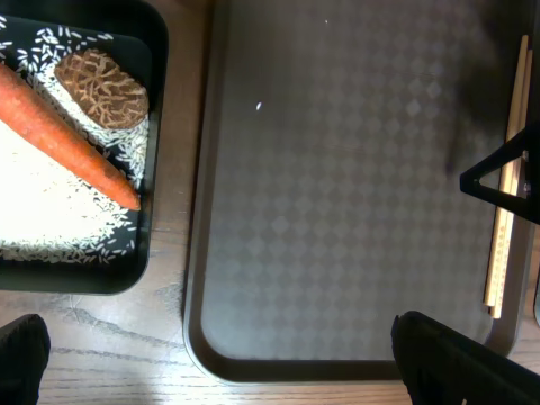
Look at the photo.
how far do my fingers have to go to hit the orange carrot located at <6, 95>, each way
[A] 132 mm right, 34 mm up and 157 mm forward
[B] 132 mm left, 34 mm down and 157 mm forward
[C] 132 mm left, 34 mm up and 157 mm forward
[D] 132 mm right, 34 mm down and 157 mm forward
[C]
Is it an upward or downward move in the gripper's image to point at the black tray located at <123, 18>?
[A] down
[B] up
[B]
Left or right of the gripper: the black tray located at <123, 18>?
[A] left
[B] right
[A]
Relative to the gripper, how far over to the left or right is the brown serving tray located at <343, 234>?
[A] 100 mm right
[B] 100 mm left
[A]
In the direction the gripper is pointing, how far off is the black tray located at <123, 18>?
[A] 114 mm
[B] 206 mm
[B]
With 90 mm more along my pointing direction, would I still be short of the brown serving tray located at <343, 234>?
[A] No
[B] Yes
[B]
